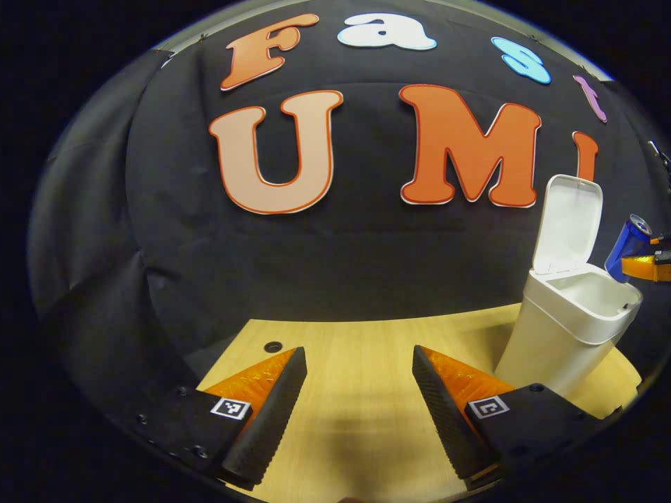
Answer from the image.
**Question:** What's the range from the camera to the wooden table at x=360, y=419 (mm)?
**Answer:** 301

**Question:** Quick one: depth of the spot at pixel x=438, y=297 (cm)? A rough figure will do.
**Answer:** 54

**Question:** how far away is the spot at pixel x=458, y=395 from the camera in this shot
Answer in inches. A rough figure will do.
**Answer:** 3

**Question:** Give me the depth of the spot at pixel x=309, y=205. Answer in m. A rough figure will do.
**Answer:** 0.47

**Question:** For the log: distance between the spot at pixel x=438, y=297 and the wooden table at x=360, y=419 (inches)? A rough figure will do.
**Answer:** 16

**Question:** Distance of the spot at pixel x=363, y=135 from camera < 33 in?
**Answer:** Yes.

